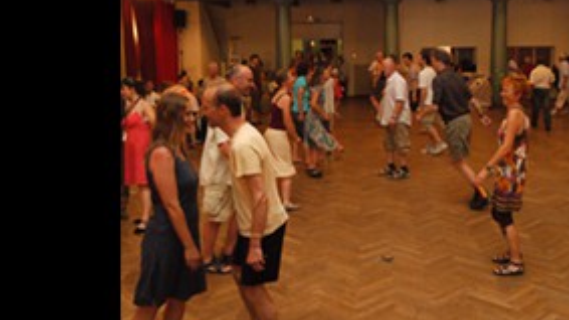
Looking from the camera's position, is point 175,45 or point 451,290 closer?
point 451,290

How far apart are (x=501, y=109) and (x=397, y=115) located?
10857 millimetres

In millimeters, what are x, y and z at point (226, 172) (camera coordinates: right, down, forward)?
(-348, 72, 3848)

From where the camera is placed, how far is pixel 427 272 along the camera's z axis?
4968 mm

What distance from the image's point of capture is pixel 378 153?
1051 centimetres

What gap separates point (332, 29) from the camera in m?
20.8

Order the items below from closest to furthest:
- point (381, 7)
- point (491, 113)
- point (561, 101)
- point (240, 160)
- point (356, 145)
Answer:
1. point (240, 160)
2. point (356, 145)
3. point (561, 101)
4. point (491, 113)
5. point (381, 7)

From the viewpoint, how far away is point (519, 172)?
463 cm

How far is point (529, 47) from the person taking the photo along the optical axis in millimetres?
19167

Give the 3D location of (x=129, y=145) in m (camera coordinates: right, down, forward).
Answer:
(-1.57, -0.15, 6.56)

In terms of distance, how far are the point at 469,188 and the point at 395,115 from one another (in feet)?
4.76

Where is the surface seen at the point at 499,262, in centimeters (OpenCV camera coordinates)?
(179, 86, 496)

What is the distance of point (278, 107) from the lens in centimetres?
647

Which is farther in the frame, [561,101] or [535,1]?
[535,1]

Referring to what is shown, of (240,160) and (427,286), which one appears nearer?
(240,160)

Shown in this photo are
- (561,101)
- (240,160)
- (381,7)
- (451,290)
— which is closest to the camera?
(240,160)

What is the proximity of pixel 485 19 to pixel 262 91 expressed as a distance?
9.50 m

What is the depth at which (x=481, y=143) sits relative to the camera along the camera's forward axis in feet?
35.9

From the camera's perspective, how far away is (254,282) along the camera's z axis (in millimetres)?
3556

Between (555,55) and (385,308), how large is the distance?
17355 millimetres

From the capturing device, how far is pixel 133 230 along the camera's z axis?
668cm

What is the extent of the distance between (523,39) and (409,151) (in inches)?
433

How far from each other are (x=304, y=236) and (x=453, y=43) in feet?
49.5
